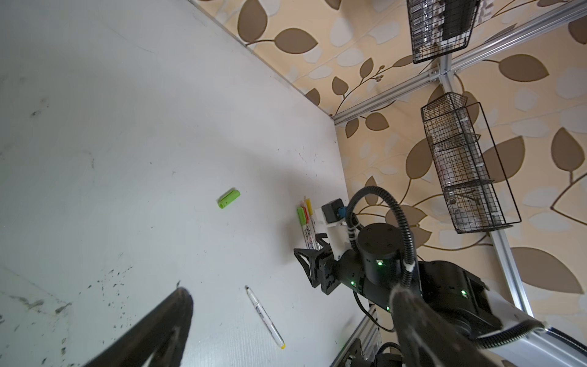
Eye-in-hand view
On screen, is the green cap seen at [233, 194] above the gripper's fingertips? Yes.
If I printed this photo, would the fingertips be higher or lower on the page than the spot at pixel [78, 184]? Lower.
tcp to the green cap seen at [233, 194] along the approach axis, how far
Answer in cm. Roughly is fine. 23 centimeters.
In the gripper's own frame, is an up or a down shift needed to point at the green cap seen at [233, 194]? Down.
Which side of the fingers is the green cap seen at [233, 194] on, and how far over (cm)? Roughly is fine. 10 centimeters to the left.
